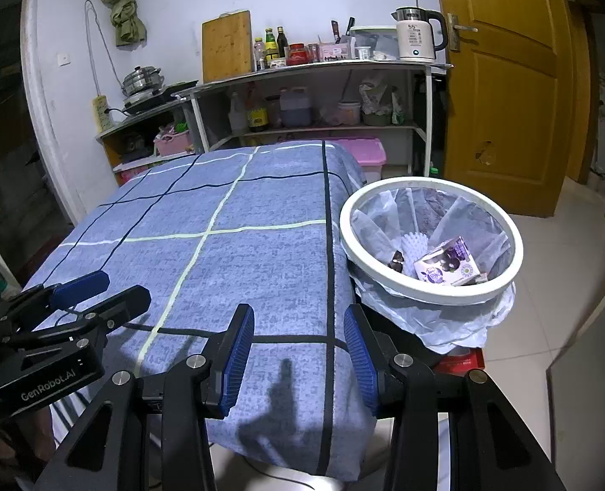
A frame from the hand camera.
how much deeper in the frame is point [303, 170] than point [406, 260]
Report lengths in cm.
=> ~13.1 cm
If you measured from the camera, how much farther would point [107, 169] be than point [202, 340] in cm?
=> ~102.0 cm
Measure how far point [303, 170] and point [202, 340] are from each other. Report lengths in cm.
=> ~34.5 cm
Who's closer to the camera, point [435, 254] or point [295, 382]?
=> point [295, 382]
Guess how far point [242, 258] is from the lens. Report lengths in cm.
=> ~27.8 cm
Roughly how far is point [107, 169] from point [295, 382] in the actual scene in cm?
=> ~169.0 cm
